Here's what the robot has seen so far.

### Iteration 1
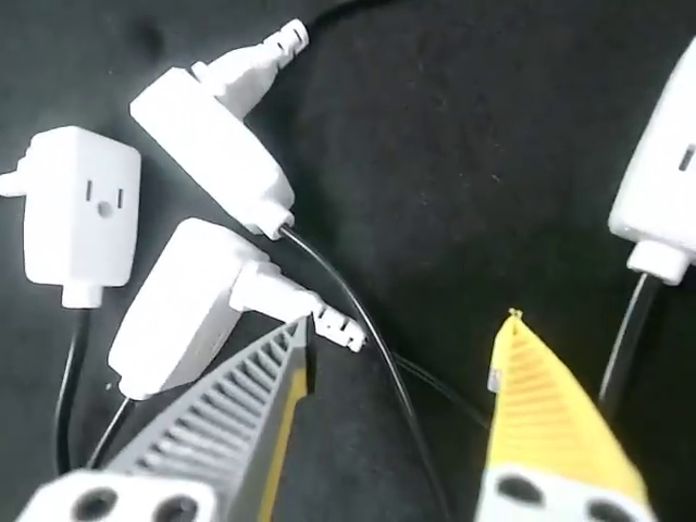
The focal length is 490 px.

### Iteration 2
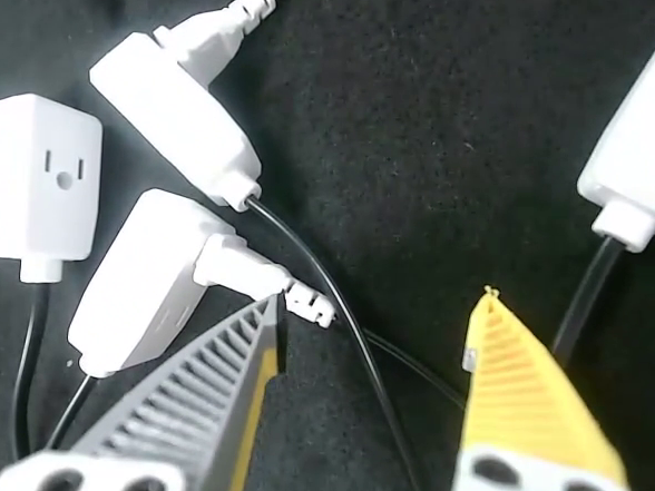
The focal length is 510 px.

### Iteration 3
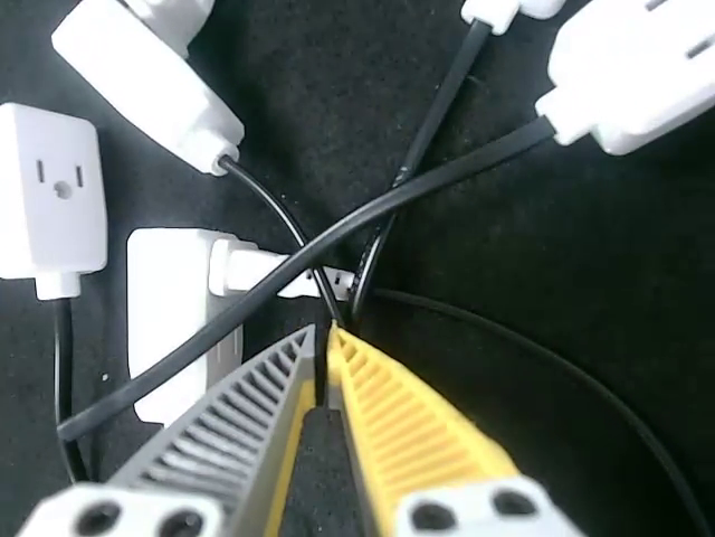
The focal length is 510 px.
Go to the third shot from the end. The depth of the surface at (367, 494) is 5.5 inches.
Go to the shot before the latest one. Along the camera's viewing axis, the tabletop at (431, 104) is 5.7 inches out.
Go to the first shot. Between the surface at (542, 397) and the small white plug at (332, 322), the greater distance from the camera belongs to the small white plug at (332, 322).
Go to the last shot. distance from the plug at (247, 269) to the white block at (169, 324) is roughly 0.9 inches
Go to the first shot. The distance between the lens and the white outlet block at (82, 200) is 6.1 inches.
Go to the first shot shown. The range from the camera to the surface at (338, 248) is 5.9 inches.
